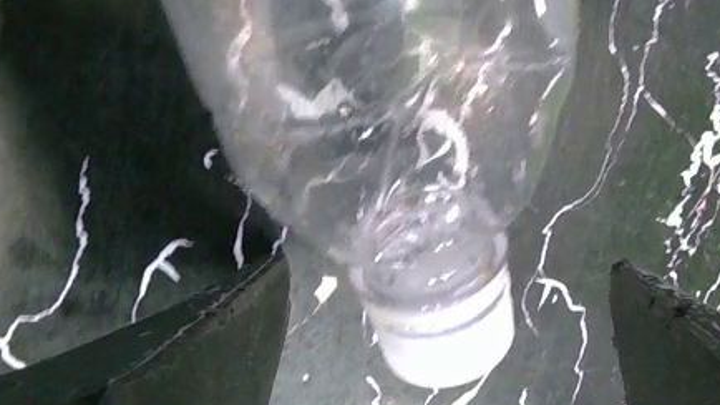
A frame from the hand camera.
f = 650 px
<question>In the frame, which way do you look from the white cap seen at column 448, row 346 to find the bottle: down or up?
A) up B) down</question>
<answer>A</answer>
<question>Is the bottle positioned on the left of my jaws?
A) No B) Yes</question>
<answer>B</answer>
